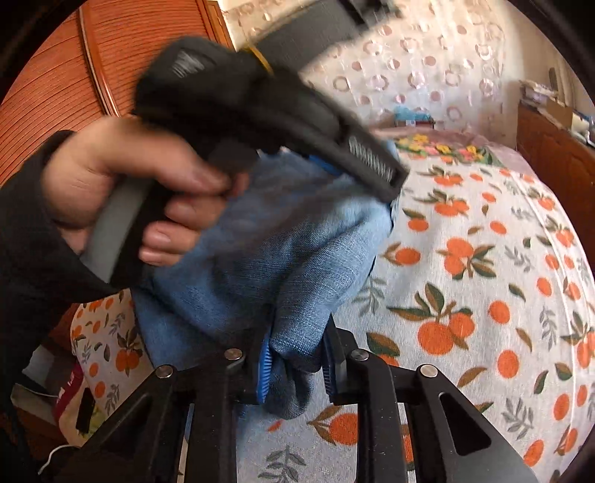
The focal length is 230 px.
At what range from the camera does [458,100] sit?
116.2cm

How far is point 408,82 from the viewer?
127.4 cm

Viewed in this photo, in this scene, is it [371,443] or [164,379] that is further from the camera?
[164,379]

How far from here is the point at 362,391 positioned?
0.202 ft

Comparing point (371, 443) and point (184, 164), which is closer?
point (371, 443)

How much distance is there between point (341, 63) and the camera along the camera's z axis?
133.5 cm

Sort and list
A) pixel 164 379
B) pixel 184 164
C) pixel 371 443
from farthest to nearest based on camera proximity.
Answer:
pixel 184 164, pixel 164 379, pixel 371 443

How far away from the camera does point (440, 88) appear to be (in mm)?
1181

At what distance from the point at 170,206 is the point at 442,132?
142.9cm

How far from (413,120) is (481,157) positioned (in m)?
0.802

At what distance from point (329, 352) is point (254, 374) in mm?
29

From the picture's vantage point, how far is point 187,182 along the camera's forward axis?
89 mm

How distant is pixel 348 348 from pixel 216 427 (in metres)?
0.056

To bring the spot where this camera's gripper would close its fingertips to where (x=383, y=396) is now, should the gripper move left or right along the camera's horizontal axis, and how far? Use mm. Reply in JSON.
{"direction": "right", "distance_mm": 24}

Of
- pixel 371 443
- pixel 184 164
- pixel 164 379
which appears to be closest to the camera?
pixel 371 443

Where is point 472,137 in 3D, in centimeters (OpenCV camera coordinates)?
(97.9, -63.6, 89.4)

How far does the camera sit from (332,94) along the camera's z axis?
62.10 inches

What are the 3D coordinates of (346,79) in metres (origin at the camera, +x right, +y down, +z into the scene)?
(0.392, -1.366, 1.439)

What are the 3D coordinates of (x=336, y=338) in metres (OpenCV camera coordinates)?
(0.016, 0.035, 0.088)

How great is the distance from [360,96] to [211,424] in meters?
2.028

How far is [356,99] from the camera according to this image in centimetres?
154.0

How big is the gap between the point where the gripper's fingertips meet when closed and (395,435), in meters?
0.093

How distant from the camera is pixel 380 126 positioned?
163.7cm

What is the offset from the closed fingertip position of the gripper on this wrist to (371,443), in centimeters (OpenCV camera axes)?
(1.7, 1.0, -9.0)
